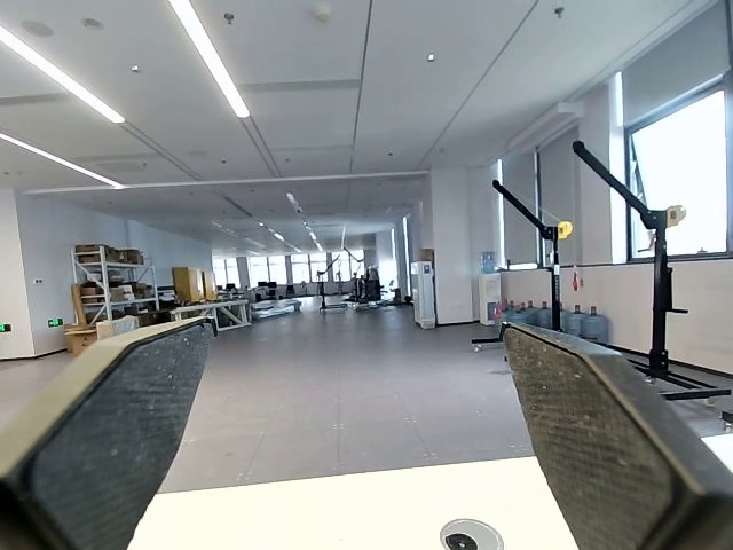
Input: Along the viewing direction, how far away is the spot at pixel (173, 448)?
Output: 7.6 centimetres from the camera.
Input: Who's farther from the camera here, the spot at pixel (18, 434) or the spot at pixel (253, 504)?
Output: My answer is the spot at pixel (253, 504).
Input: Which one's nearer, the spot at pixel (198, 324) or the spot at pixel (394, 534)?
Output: Going with the spot at pixel (198, 324).
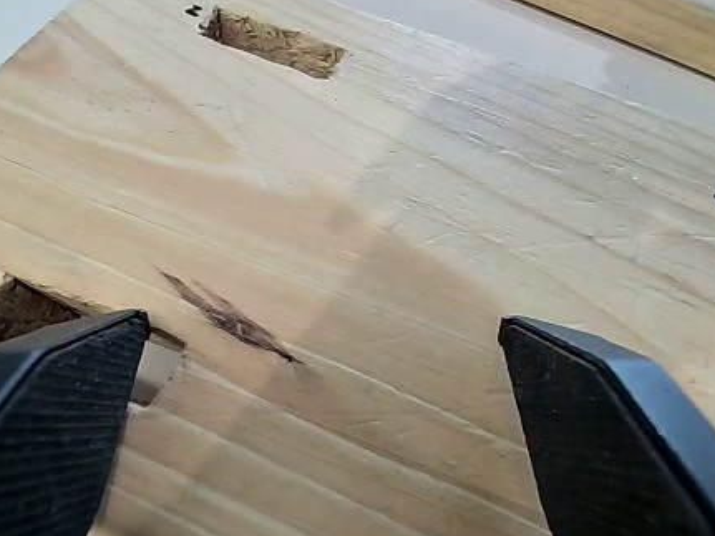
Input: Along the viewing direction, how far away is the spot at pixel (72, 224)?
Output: 10.5 centimetres from the camera.
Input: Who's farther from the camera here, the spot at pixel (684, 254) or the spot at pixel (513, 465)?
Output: My answer is the spot at pixel (684, 254).
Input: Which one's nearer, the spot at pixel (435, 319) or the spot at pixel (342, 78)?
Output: Going with the spot at pixel (435, 319).
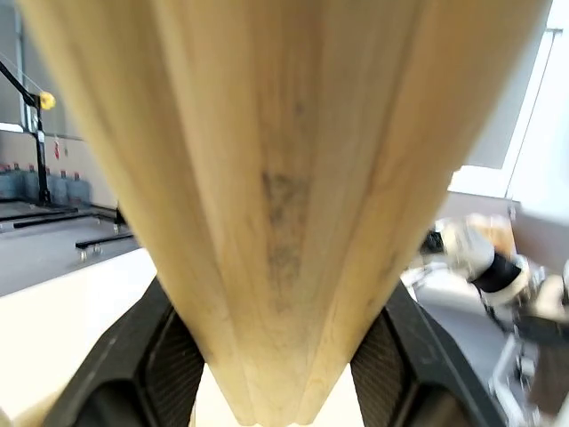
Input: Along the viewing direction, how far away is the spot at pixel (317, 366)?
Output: 7.2 centimetres from the camera.
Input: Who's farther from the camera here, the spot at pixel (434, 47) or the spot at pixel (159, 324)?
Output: My answer is the spot at pixel (159, 324).
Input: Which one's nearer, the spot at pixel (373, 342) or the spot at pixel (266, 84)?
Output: Going with the spot at pixel (266, 84).
